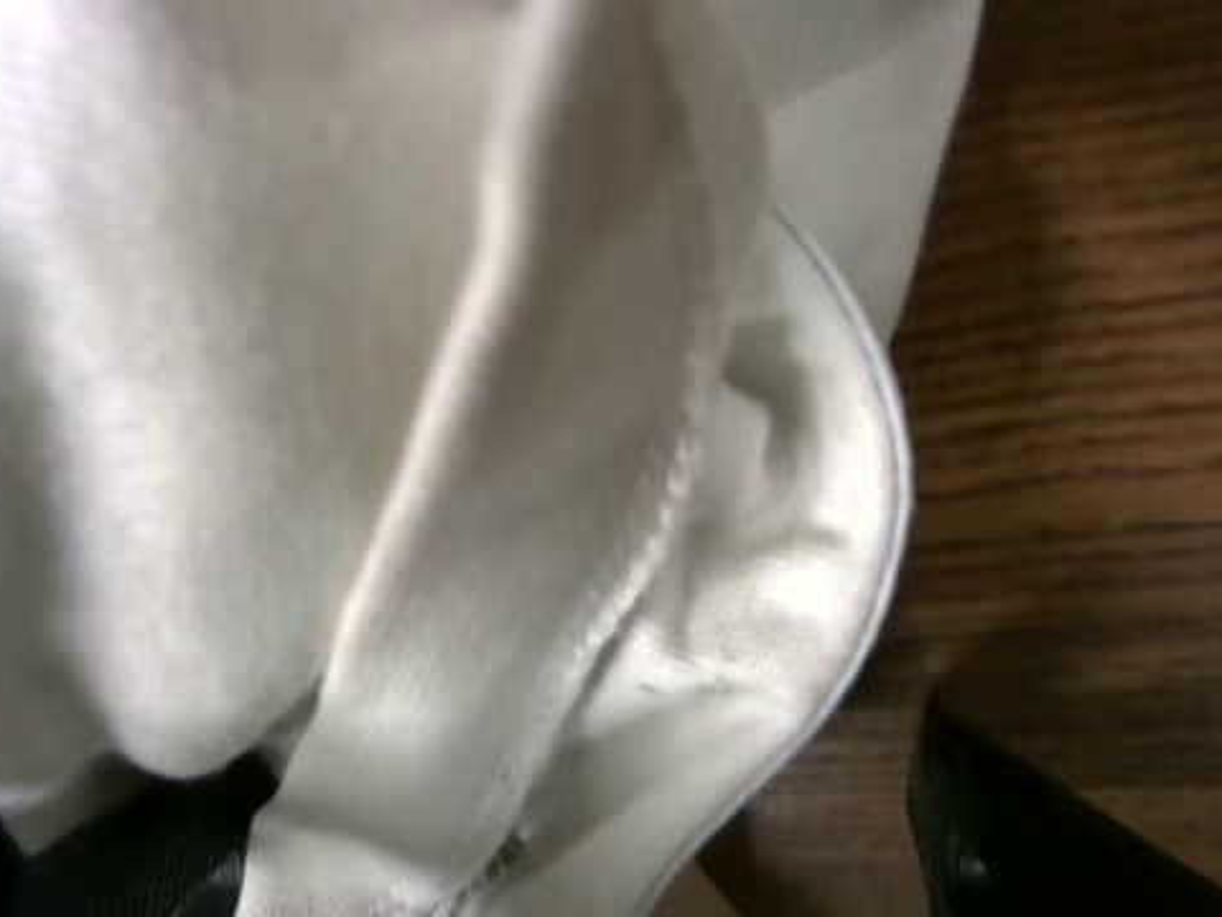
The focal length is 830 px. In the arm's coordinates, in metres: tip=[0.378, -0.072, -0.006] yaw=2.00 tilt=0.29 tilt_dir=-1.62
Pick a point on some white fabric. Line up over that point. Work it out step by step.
White fabric: pixel (350, 424)
Where the gripper would land: (606, 753)
Gap right in the picture ≈ -0.019 m
Gap up in the picture ≈ 0.042 m
Picture right, in the arm's axes = (cos(yaw), sin(yaw)) = (cos(2.00), sin(2.00)) = (-0.416, 0.909)
Picture up, in the arm's axes = (-sin(yaw), cos(yaw)) = (-0.909, -0.416)
Move = gap right × picture right + gap up × picture up = -0.019 × (-0.416, 0.909) + 0.042 × (-0.909, -0.416) = (-0.030, -0.035) m
Target = tip + move = (0.378, -0.072) + (-0.030, -0.035) = (0.348, -0.107) m
Length of the move = √((-0.030)² + (-0.035)²) = 0.046 m
Lined up before moving (within 0.02 m)? 0.046 ≥ 0.02, so no
